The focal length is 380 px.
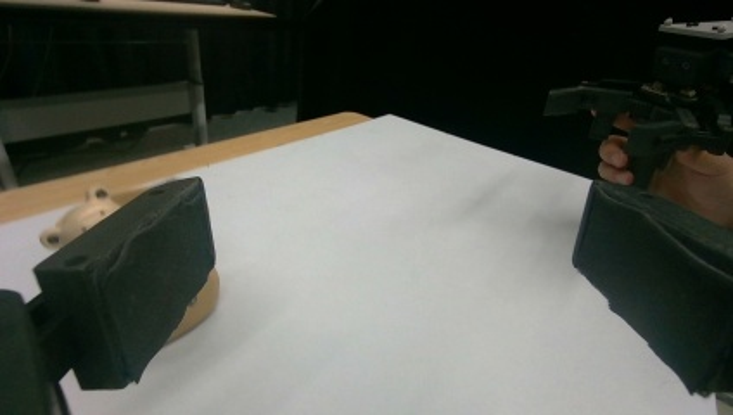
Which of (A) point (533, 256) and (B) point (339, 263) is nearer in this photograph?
(B) point (339, 263)

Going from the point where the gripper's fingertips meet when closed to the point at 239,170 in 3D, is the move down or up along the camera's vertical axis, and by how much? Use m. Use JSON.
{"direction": "up", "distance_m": 0.047}

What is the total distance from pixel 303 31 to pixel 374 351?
1422mm

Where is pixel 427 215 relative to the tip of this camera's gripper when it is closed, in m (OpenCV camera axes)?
(0.059, 0.007, 0.310)

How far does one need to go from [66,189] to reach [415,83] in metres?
1.01

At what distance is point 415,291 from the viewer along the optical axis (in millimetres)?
308

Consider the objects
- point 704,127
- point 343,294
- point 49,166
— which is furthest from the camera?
point 49,166

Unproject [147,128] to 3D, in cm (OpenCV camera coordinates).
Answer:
(-124.5, -44.9, 212.3)

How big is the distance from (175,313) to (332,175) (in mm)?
407

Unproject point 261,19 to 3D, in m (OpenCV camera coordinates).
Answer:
(-0.366, -0.658, 1.307)

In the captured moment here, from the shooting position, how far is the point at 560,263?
37.1 cm

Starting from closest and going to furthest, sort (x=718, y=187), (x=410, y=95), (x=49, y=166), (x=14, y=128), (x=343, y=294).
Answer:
(x=343, y=294), (x=718, y=187), (x=410, y=95), (x=14, y=128), (x=49, y=166)

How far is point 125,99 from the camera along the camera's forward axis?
1.56m

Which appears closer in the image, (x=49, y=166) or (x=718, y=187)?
(x=718, y=187)

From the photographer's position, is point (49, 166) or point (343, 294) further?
point (49, 166)

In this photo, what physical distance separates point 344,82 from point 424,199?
1127 mm

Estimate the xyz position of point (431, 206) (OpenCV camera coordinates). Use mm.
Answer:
(76, -1, 439)

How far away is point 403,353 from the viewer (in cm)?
25.1

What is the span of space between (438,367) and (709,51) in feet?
1.14

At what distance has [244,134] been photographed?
7.376 feet

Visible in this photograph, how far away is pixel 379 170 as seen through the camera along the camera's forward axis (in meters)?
0.51

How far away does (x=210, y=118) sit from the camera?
233.6cm

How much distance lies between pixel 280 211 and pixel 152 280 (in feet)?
1.05

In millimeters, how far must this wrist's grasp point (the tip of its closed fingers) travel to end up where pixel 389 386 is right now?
159

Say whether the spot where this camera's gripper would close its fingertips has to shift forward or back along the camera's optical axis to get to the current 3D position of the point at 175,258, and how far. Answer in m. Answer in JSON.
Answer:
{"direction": "back", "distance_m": 0.035}

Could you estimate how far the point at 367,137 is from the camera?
24.48 inches

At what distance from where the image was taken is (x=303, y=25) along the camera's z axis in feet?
4.63
